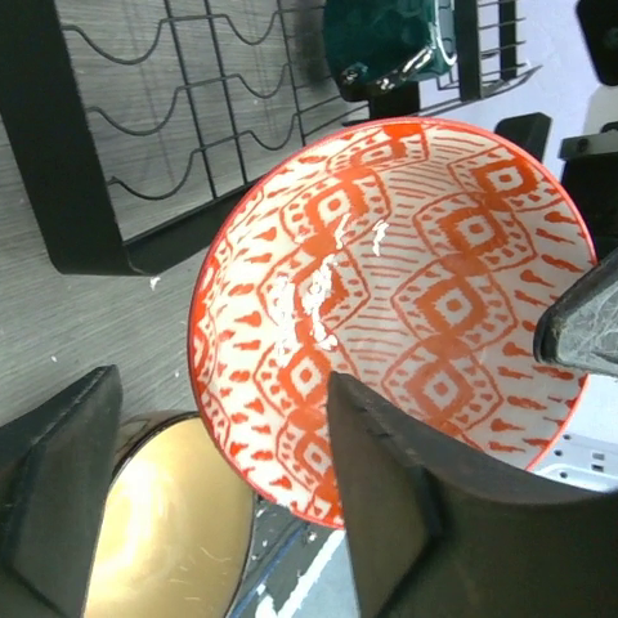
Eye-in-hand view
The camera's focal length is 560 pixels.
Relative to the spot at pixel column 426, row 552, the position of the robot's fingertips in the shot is higher.
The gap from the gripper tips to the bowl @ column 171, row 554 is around 20cm.
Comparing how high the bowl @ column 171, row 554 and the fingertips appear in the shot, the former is lower.
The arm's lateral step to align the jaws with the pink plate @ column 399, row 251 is 6cm right.
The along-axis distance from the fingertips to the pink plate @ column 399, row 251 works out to 5cm.
